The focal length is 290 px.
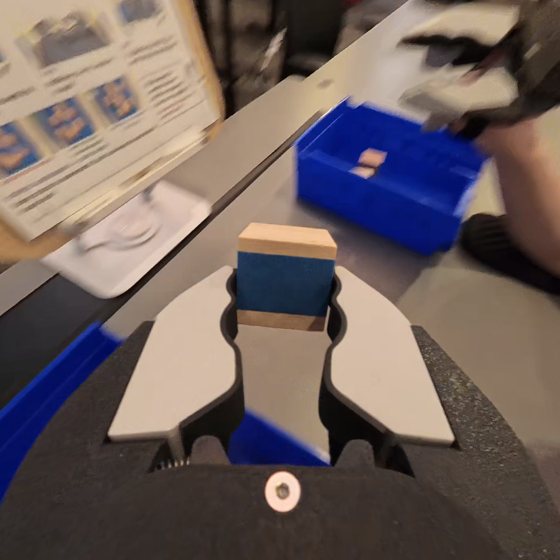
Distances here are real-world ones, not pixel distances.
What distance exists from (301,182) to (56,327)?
428 mm

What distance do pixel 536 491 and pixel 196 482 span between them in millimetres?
62

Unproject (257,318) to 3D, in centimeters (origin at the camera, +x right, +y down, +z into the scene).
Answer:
(-1.0, 1.7, 12.3)

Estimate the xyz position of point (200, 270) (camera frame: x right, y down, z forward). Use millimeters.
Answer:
(-120, -13, 447)

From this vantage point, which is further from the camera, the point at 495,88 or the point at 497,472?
the point at 495,88

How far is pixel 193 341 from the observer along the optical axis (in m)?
0.085

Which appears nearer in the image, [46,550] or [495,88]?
[46,550]

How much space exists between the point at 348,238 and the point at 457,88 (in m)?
0.273

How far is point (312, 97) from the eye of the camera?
784mm

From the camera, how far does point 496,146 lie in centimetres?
35.4

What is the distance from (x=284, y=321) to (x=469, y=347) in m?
0.388

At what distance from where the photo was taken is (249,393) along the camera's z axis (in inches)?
13.70

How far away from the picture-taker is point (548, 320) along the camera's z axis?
1.410 feet

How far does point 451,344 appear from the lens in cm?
40.0

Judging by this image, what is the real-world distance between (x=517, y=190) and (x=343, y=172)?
0.235 meters

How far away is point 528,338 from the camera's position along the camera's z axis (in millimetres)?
410

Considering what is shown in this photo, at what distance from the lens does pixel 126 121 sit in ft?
1.068

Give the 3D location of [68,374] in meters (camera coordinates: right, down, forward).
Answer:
(-0.196, 0.088, 0.272)

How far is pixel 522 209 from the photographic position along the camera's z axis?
39.9 centimetres

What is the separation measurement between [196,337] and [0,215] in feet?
0.955
